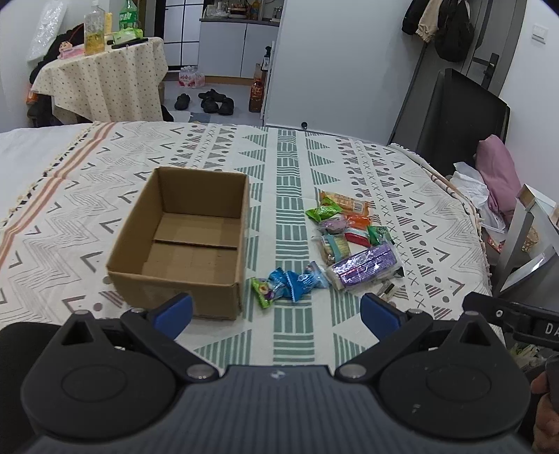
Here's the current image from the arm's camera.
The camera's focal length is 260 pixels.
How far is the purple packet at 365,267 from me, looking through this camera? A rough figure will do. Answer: about 38 cm
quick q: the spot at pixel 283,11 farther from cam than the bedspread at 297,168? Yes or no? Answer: yes
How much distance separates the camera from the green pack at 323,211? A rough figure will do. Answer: about 48 cm
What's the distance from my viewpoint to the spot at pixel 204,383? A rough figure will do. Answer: about 5 cm
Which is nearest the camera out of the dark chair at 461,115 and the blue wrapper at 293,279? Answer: the blue wrapper
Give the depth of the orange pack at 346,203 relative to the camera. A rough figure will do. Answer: about 52 cm
